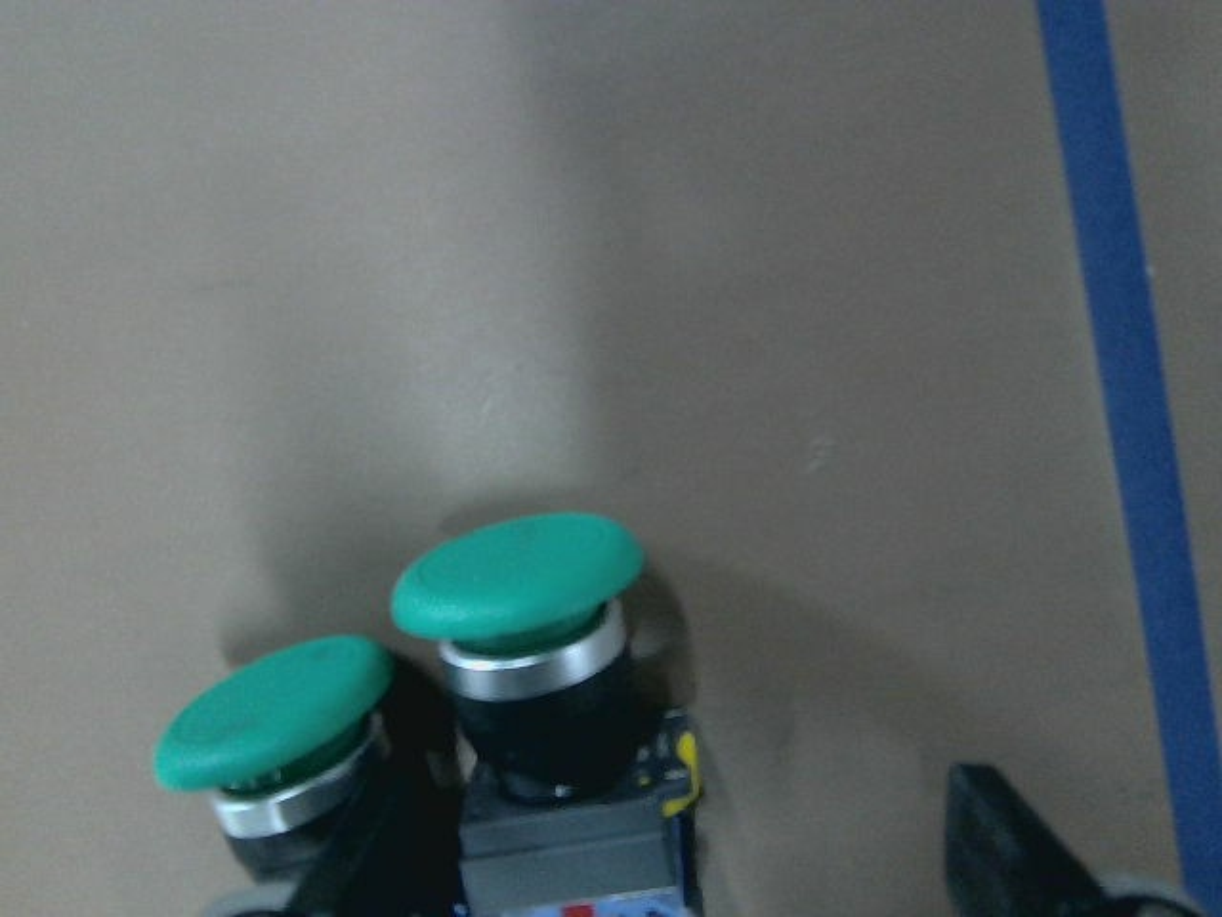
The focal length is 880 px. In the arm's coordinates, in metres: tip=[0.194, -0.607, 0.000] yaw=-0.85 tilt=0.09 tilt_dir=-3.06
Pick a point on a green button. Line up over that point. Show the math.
Green button: at (298, 698)
Going straight down, the gripper lands at: (684, 779)
Gap right in the picture ≈ -0.059 m
Gap up in the picture ≈ 0.027 m
Picture right, in the arm's axes = (cos(yaw), sin(yaw)) = (cos(-0.85), sin(-0.85)) = (0.660, -0.751)
Picture up, in the arm's axes = (-sin(yaw), cos(yaw)) = (0.751, 0.660)
Move = gap right * picture right + gap up * picture up = -0.059 * (0.660, -0.751) + 0.027 * (0.751, 0.660) = (-0.019, 0.062) m
Target = tip + move = (0.194, -0.607) + (-0.019, 0.062) = (0.175, -0.545) m
Length of the move = sqrt((-0.019)^2 + 0.062^2) = 0.065 m
Lined up before the move (within 0.02 m)? 0.065 >= 0.02, so no
